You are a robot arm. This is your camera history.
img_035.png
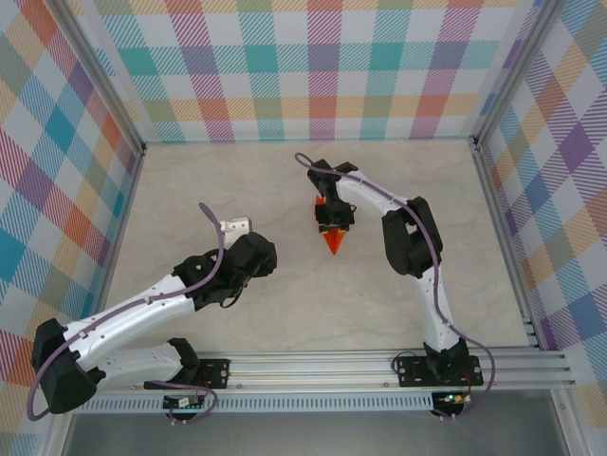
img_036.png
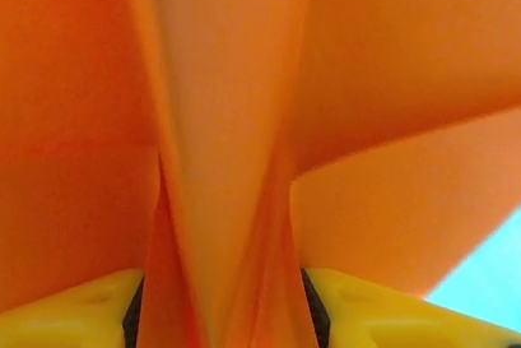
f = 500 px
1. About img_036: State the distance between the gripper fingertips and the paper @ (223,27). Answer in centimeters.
4.9 cm
